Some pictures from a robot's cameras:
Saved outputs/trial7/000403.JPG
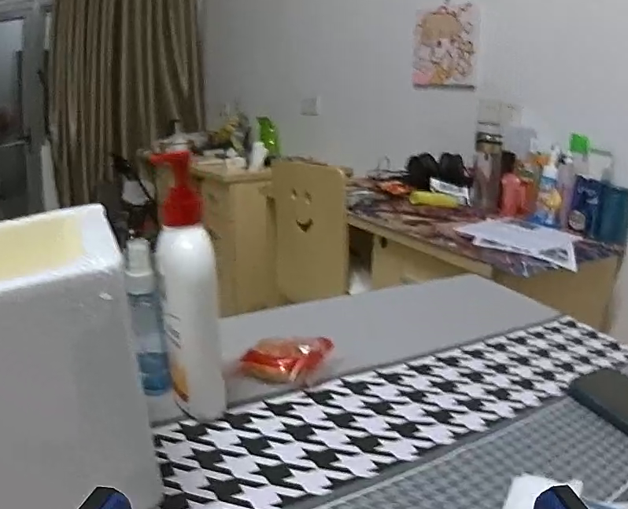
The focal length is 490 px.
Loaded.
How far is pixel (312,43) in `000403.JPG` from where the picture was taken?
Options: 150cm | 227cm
227cm
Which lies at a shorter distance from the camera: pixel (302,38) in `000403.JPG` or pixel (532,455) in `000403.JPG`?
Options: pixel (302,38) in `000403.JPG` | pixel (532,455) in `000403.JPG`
pixel (532,455) in `000403.JPG`
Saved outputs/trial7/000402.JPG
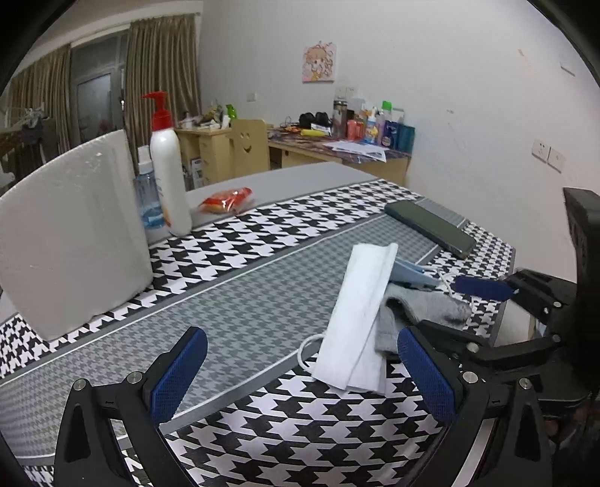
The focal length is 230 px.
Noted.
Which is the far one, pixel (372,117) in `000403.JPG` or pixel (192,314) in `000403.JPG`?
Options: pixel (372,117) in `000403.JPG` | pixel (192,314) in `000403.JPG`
pixel (372,117) in `000403.JPG`
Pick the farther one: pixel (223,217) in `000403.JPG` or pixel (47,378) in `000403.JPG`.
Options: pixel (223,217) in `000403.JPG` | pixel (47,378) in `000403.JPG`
pixel (223,217) in `000403.JPG`
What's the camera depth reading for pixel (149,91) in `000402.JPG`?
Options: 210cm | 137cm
210cm
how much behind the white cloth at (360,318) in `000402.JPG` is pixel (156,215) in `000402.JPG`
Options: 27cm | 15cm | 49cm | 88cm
15cm
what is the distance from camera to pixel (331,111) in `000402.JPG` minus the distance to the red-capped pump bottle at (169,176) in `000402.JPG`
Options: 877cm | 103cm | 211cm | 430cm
103cm
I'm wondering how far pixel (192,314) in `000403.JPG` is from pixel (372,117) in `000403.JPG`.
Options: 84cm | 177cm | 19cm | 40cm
177cm
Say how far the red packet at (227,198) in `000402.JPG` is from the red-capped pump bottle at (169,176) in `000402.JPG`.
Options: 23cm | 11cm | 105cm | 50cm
11cm
